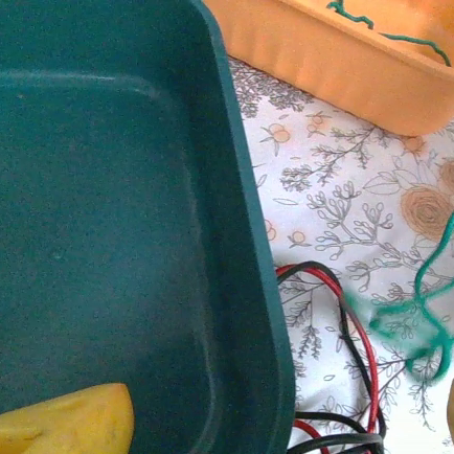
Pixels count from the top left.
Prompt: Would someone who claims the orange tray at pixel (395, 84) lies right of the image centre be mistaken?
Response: no

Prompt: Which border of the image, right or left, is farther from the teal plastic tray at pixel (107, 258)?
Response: right

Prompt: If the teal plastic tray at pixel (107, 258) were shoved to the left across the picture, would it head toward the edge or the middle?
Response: the edge

